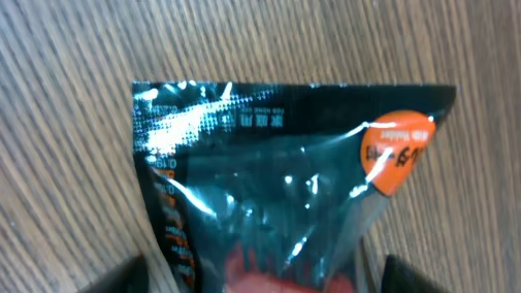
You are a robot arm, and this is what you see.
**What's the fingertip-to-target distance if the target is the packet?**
Close to 3.6 centimetres.

